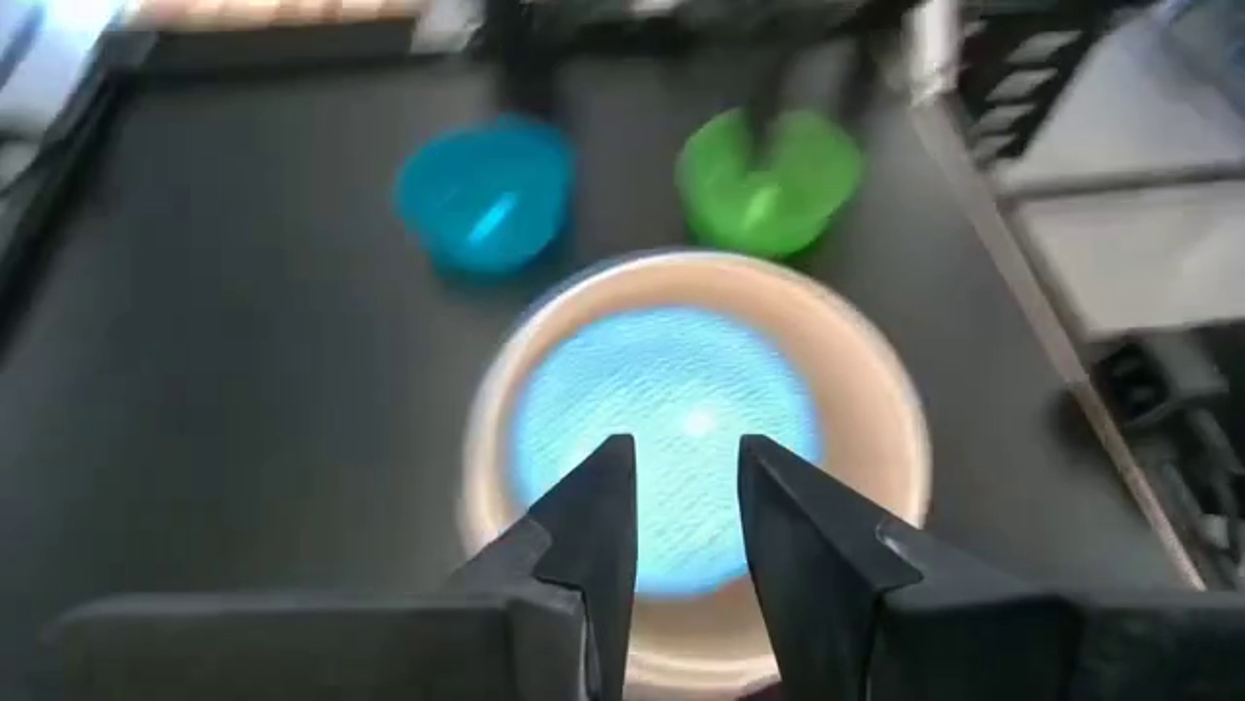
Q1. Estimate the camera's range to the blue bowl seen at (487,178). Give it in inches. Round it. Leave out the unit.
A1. 18

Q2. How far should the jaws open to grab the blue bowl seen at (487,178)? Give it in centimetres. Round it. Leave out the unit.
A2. 11

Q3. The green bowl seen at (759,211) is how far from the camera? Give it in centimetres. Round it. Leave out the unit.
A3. 42

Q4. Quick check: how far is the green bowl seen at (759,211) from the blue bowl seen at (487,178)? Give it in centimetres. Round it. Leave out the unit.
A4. 20

